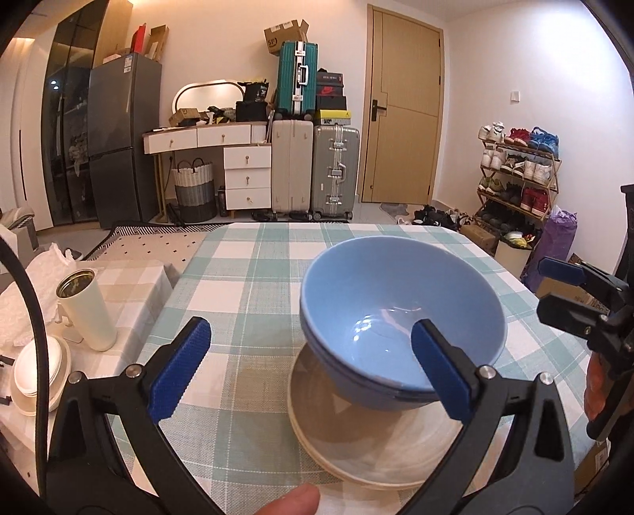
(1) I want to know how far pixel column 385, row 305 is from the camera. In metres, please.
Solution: 0.28
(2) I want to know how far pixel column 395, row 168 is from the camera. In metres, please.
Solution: 2.74
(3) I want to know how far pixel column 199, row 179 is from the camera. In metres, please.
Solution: 2.05
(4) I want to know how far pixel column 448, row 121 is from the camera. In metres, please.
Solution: 2.61
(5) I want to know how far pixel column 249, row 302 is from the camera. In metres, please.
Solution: 0.40
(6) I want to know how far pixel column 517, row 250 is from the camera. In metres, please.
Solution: 1.15
